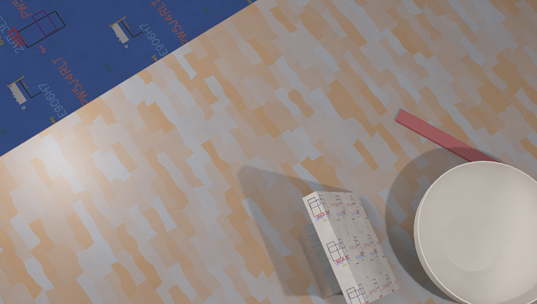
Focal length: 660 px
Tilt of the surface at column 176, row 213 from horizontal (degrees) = 0 degrees
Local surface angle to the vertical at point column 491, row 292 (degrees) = 50 degrees
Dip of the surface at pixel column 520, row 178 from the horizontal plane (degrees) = 85 degrees
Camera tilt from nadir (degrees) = 17 degrees
